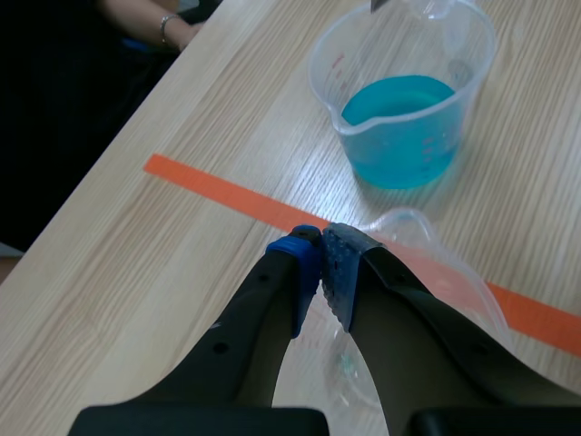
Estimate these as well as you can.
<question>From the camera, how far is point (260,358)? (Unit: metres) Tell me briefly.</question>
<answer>The camera sees point (260,358) at a depth of 0.073 metres.</answer>
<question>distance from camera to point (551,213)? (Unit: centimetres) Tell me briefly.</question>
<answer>The range from the camera to point (551,213) is 21.0 centimetres.</answer>
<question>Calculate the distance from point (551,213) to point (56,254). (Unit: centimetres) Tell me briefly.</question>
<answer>Between point (551,213) and point (56,254), the distance is 38.4 centimetres.</answer>
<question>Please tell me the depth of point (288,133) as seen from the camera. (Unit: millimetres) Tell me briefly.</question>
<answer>From the lens, point (288,133) is about 300 millimetres away.</answer>
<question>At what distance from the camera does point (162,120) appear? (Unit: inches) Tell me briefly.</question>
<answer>Measured from the camera, point (162,120) is 14.0 inches away.</answer>
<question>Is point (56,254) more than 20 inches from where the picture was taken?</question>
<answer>No</answer>
